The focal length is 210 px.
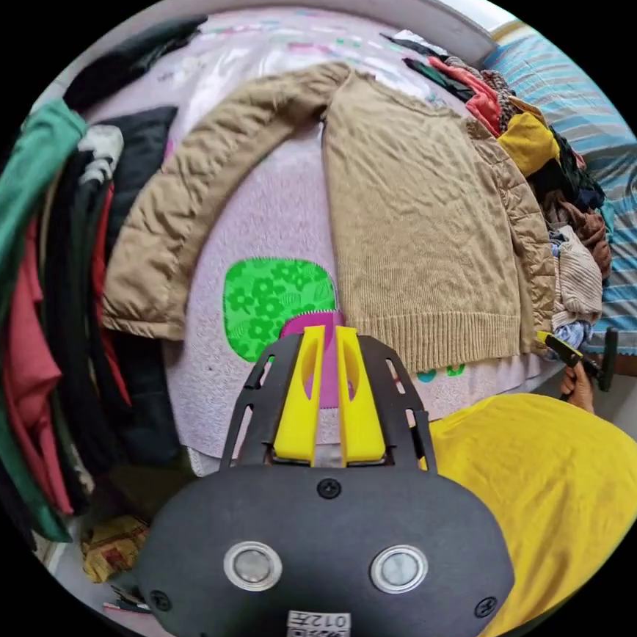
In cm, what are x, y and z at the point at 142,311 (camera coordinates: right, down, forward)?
(-19.5, -1.1, 18.1)

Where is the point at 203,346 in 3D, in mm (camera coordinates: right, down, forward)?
(-127, 29, 207)

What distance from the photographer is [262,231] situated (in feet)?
0.755

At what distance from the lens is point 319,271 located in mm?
251

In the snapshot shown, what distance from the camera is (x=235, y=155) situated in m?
0.218

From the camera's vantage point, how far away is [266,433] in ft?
0.210

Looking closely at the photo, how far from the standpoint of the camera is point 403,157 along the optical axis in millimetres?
287

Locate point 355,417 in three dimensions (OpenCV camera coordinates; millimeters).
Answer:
(14, 37, 70)

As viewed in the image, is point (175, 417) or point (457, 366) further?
point (457, 366)

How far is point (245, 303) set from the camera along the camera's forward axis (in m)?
0.223

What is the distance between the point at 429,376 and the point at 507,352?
21.9 cm

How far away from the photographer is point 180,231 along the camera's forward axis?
20.7 centimetres

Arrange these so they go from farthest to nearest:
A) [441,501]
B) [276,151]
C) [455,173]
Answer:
[455,173] > [276,151] > [441,501]

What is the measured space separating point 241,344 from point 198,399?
0.086 meters

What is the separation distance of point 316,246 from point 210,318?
0.501 feet

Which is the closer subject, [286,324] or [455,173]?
[286,324]

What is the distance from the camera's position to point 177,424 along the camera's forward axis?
8.46 inches

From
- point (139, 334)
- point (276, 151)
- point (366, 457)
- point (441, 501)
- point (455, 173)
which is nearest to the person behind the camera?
point (441, 501)

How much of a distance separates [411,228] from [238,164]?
0.845 ft

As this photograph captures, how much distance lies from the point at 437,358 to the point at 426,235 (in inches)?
7.39

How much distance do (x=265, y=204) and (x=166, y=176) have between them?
150 millimetres

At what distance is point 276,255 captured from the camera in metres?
0.237

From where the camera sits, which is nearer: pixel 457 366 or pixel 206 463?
pixel 206 463
